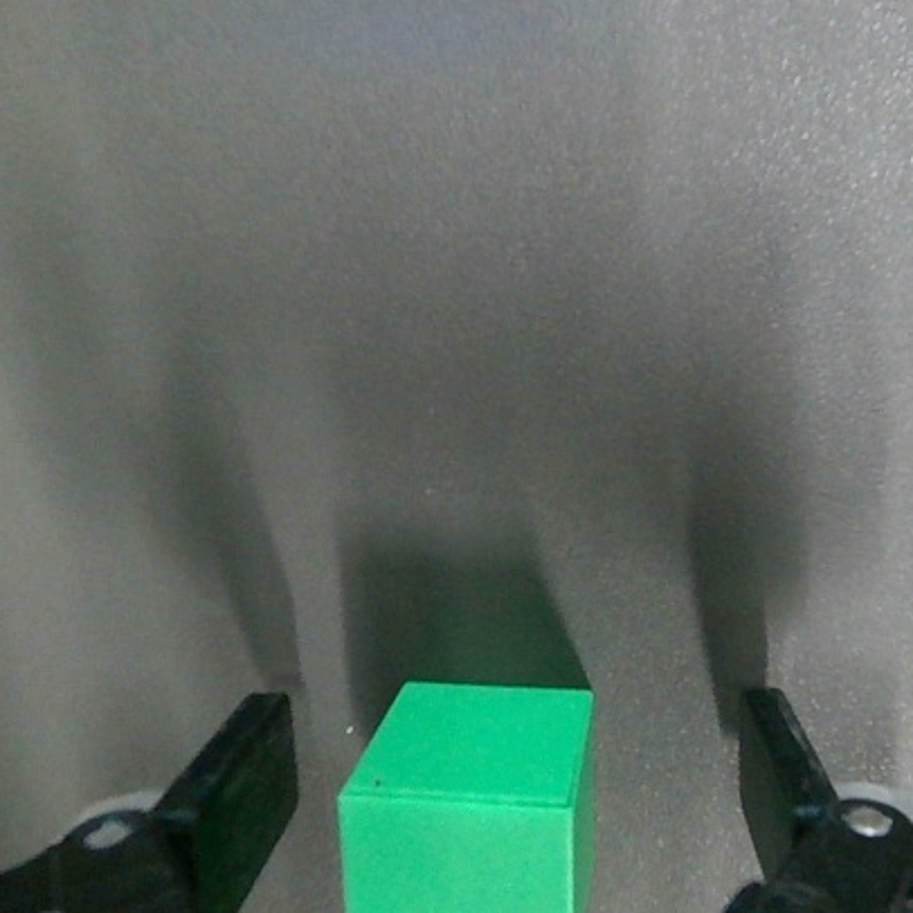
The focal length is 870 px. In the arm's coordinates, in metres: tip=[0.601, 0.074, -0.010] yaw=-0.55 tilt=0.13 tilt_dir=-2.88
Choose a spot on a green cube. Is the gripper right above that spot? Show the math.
Green cube: at (464, 806)
Where the gripper would land: (519, 757)
Error right in the image ≈ -0.001 m
Error up in the image ≈ 0.017 m (measured parallel to the ground, though from here the point appears below the landing spot)
Image right, in the arm's axes = (cos(yaw), sin(yaw)) = (cos(-0.55), sin(-0.55)) = (0.853, -0.523)
Image up, in the arm's axes = (-sin(yaw), cos(yaw)) = (0.523, 0.853)
Move = error right × image right + error up × image up = -0.001 × (0.853, -0.523) + 0.017 × (0.523, 0.853) = (0.008, 0.015) m
Goal = tip + move = (0.601, 0.074) + (0.008, 0.015) = (0.609, 0.089) m
Distance to move = √(0.008² + 0.015²) = 0.017 m
Lined up (within 0.02 m)? 0.017 < 0.02, so yes
